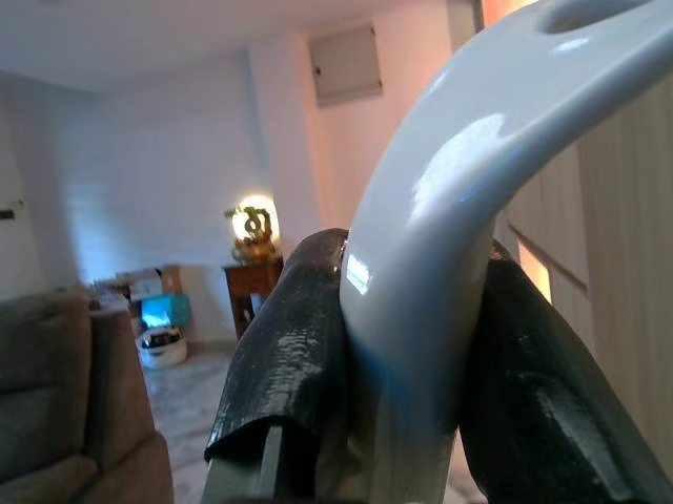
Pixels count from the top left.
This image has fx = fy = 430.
Q: Less than 40 centimeters from the camera: is that where the spot at <624, 139> is?
[A] Yes [B] No
A: [B] No
Q: Could you tell me how far apart the spot at <485, 36> and the spot at <489, 327> really are?
[A] 9 centimeters [B] 2 centimeters [C] 5 centimeters
A: [C] 5 centimeters
Q: Which of these two is further from the camera: the spot at <485, 36>, the spot at <568, 280>?
[A] the spot at <568, 280> [B] the spot at <485, 36>
A: [A] the spot at <568, 280>
Q: what is distance of the spot at <409, 377> to the camera
[A] 6 centimeters [B] 4 centimeters
A: [A] 6 centimeters
Q: Find the distance between the spot at <489, 327> and the camera.
[A] 6 centimeters [B] 9 centimeters
A: [A] 6 centimeters
Q: I wonder if the spot at <611, 206> is further away from the camera than the spot at <434, 416>.
[A] Yes [B] No
A: [A] Yes
Q: In three-dimensional space, how far apart are the spot at <434, 416> and the spot at <409, 377>? A rough figure will do.
A: 1 centimeter
